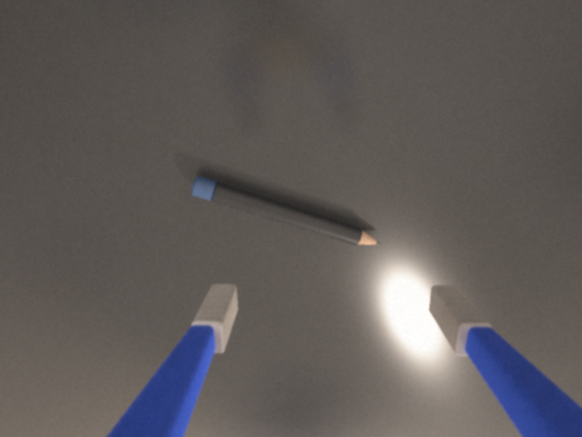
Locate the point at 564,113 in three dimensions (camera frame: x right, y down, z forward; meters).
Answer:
(0.135, -0.052, 0.165)

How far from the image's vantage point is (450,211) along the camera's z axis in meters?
0.197

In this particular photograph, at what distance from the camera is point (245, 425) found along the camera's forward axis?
13.32 inches

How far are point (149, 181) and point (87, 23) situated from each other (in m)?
0.072

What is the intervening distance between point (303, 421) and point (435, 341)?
162 millimetres

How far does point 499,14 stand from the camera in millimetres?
140

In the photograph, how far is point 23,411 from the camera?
30.4 cm

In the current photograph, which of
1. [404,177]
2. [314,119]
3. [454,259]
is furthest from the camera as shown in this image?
[454,259]

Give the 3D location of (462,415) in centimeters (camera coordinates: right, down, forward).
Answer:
(17.7, 20.3, 34.8)

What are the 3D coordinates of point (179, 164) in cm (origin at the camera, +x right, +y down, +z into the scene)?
(-5.7, -2.8, 17.3)

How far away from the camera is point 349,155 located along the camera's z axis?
0.174 metres

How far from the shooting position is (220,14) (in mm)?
136

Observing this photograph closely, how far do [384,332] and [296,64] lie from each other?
0.673 ft

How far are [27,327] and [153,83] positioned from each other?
20.4cm

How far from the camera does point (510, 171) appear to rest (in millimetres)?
183

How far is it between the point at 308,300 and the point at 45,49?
0.195 metres

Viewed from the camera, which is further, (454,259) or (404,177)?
(454,259)

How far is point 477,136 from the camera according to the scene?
0.171 m

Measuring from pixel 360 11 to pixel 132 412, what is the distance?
152 mm

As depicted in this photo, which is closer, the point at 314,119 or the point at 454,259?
the point at 314,119

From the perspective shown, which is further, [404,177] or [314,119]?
[404,177]

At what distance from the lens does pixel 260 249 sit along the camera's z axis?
0.681ft

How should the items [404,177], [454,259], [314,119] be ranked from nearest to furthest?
[314,119] < [404,177] < [454,259]
